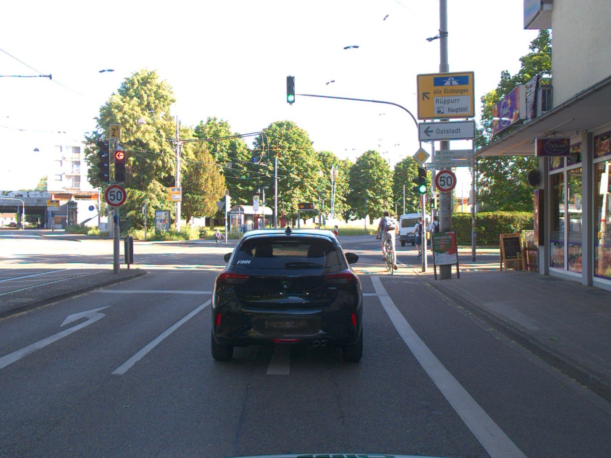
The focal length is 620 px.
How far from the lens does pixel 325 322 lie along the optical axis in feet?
20.9

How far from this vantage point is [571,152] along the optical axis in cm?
1442

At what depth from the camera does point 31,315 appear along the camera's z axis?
1022cm

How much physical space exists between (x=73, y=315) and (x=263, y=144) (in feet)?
210

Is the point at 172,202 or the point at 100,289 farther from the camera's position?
the point at 172,202

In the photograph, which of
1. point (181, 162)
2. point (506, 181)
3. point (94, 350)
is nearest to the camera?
point (94, 350)

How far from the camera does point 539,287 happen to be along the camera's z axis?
12.9 metres

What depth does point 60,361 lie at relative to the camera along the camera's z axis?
22.2 feet

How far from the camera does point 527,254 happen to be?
61.1ft

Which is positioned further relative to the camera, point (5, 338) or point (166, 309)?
point (166, 309)

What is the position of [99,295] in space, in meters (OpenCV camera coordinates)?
(-4.26, 1.32, 12.82)

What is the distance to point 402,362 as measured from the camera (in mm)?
6879

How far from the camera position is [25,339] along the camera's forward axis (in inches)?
313

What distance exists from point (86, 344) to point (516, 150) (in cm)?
1299

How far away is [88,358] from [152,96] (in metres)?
54.2

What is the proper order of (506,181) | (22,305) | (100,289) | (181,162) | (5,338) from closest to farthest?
1. (5,338)
2. (22,305)
3. (100,289)
4. (506,181)
5. (181,162)

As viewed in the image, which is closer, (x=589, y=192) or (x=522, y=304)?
(x=522, y=304)

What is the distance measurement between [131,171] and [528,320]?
6091 centimetres

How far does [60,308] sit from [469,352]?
7129 mm

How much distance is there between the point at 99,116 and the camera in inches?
2328

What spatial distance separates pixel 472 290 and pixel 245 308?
777cm

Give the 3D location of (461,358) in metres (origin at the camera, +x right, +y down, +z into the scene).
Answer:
(1.81, 1.43, 7.12)

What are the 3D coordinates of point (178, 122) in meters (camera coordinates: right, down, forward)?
(-11.34, -9.04, 54.97)
